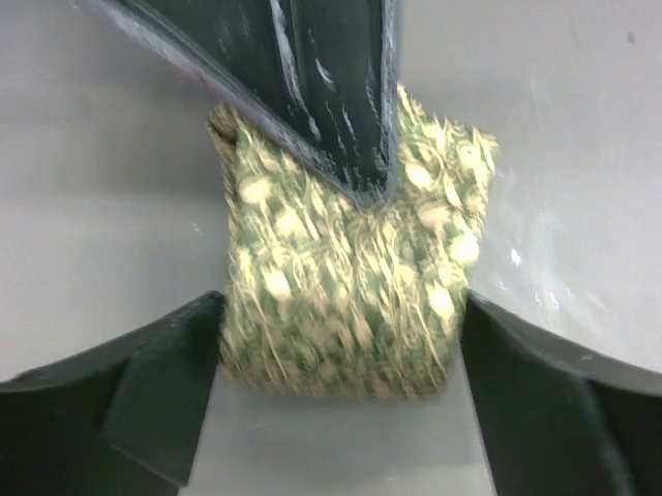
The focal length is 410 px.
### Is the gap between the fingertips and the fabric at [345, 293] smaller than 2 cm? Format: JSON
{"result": false}

